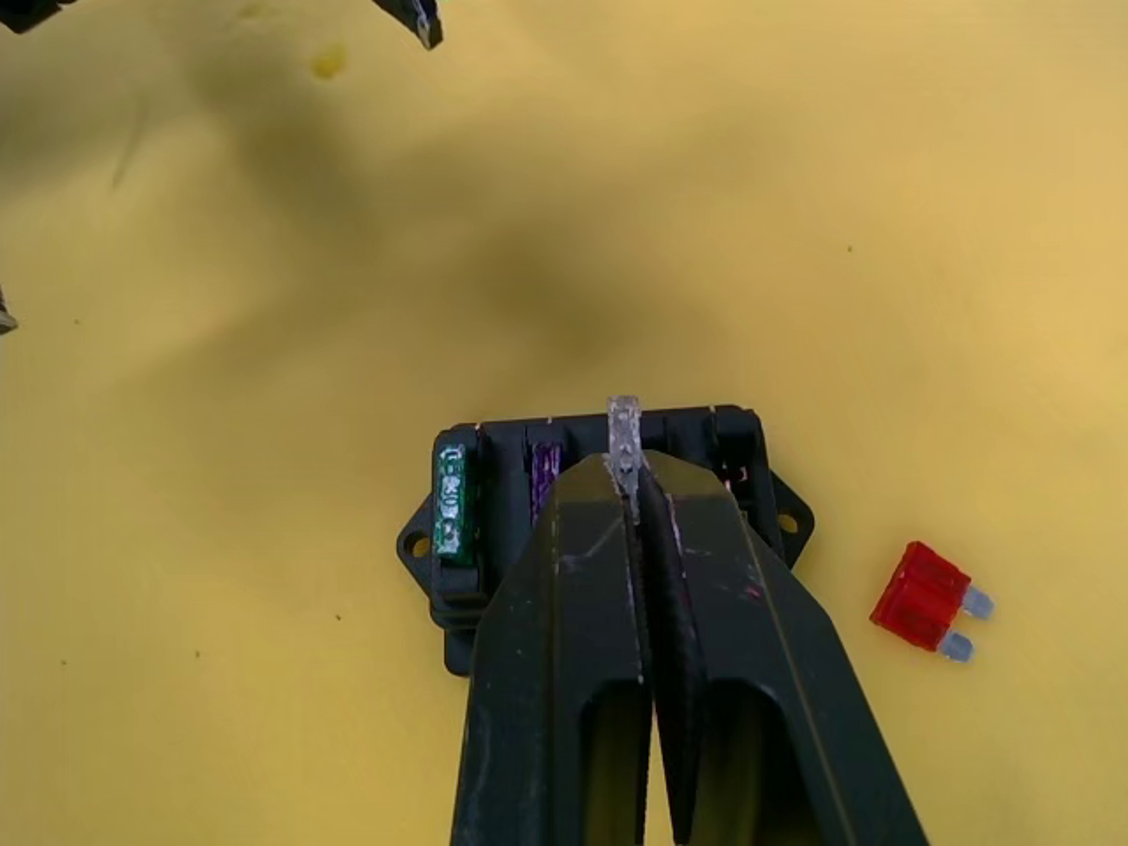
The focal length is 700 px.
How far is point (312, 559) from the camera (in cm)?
14.4
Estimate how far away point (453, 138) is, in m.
0.186
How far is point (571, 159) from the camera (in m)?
0.182
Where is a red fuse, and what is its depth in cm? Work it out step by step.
Location: (926, 598)
Edge pixels: (916, 645), (958, 567)
Span in pixels = sqrt((958 - 916)**2 + (645 - 567)**2) = 89 px
Physical span ~ 1.8 cm
Distance = focal length * physical span / span in pixels = 700 * 1.8 / 89 = 14.2 cm
